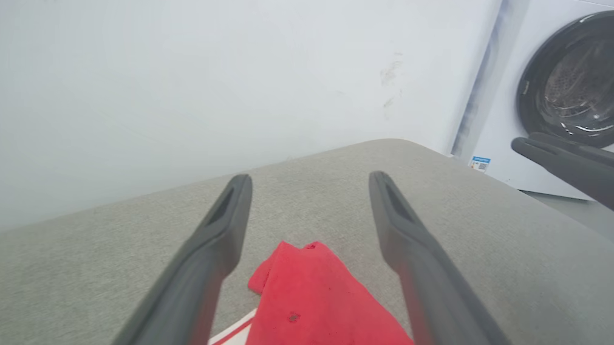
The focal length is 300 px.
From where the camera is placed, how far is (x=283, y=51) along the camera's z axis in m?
0.617

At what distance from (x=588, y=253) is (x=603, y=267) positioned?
0.083ft

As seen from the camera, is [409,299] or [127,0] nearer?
[409,299]

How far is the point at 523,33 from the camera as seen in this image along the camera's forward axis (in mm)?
940

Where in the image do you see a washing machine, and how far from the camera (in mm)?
[598,73], 969 mm

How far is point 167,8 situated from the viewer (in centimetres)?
47.3

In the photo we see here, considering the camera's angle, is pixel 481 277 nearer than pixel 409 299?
No

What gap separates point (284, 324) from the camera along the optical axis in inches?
8.95

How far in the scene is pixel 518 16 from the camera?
936 mm

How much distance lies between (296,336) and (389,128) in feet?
2.634

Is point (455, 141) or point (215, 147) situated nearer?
point (215, 147)

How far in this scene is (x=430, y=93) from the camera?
98.8 cm

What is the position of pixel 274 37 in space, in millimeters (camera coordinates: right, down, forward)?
(-65, -272, 594)

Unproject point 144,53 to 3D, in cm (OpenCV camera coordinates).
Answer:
(-26.2, -19.2, 48.3)

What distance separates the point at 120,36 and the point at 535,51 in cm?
120.4

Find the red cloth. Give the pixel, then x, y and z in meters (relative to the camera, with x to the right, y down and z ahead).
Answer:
[313,316], at (0.005, 0.111, 0.233)

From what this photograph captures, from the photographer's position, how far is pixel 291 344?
0.216m

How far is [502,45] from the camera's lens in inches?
39.71

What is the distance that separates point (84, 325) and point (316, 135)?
0.599m
